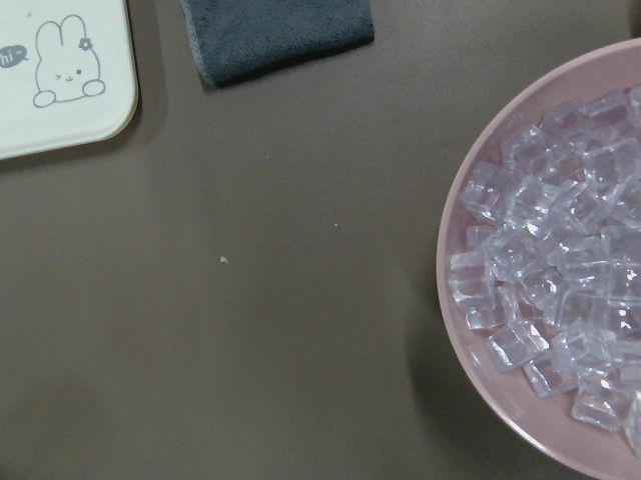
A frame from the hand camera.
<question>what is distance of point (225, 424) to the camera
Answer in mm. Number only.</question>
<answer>334</answer>
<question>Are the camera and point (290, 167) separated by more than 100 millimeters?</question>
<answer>Yep.</answer>
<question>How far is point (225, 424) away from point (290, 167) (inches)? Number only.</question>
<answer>7</answer>
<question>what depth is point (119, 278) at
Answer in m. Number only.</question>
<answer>0.35</answer>
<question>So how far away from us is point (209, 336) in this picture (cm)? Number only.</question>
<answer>34</answer>
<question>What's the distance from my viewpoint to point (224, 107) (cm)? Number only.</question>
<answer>33</answer>
